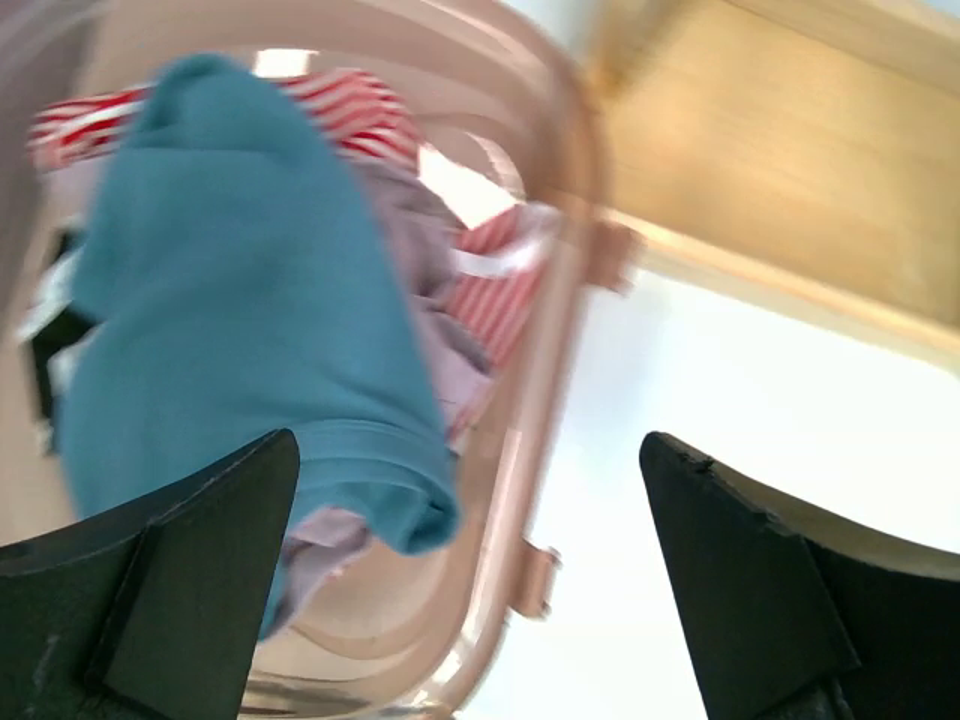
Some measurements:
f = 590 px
[request] How far should the end effector advance along its axis to be level with the blue garment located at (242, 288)? Measure in centimeters. Round it. Just the number.
[reply] 12
[request] How far should the end effector advance along its axis to be level with the striped cloth located at (351, 105)? Measure in centimeters. Round it. Just the number.
[reply] 23
[request] left/right distance from the fingertips to the striped cloth located at (351, 105)
Measure in centimeters. Round it. Just the number. Count left as positive.
[reply] 7
